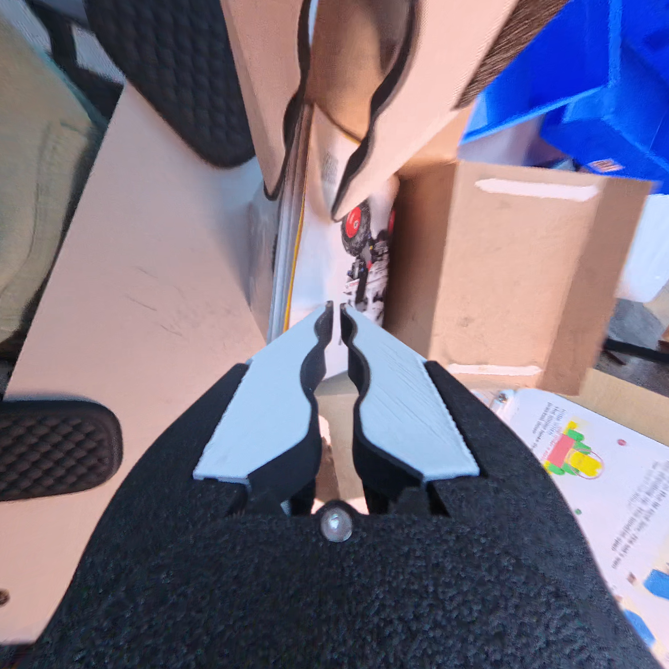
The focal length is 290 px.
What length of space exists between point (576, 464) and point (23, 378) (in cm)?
62.7

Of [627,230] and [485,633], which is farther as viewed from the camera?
[627,230]

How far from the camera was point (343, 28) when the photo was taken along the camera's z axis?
0.367 ft

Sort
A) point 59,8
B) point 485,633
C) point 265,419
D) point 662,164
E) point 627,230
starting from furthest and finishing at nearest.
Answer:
point 662,164, point 59,8, point 627,230, point 265,419, point 485,633

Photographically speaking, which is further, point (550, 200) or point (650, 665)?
point (550, 200)

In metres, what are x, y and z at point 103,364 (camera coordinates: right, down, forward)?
(-0.282, 0.037, 0.364)

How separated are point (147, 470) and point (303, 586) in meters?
0.043

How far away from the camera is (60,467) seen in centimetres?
36.1

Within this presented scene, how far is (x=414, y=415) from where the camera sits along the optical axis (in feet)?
0.253

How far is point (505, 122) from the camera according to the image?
1.157 feet

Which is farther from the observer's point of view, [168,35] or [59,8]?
[59,8]

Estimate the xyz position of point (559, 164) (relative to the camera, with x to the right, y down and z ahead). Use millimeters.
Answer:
(328, -246, 422)

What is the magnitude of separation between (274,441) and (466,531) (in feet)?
0.142

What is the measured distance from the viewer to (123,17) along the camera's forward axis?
27.7 cm

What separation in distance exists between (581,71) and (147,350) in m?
0.670

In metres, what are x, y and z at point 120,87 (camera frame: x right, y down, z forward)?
(-0.292, -0.336, 0.408)

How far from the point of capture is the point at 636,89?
49.5 centimetres

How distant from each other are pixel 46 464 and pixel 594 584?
0.507 m

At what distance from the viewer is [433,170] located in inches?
6.94

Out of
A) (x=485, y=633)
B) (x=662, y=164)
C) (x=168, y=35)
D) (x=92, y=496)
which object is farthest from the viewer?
(x=662, y=164)

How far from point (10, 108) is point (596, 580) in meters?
0.438

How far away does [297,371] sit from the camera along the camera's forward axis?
0.303ft

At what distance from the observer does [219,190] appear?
13.87 inches
